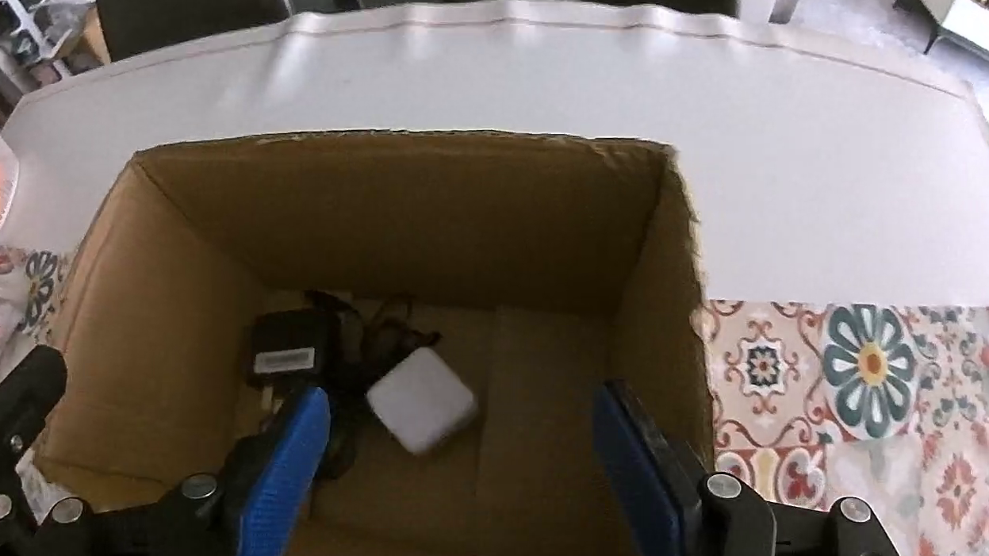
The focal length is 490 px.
Query: I'm curious how wide the white charger block at (x=419, y=397) is.
Result: ~1.7 inches.
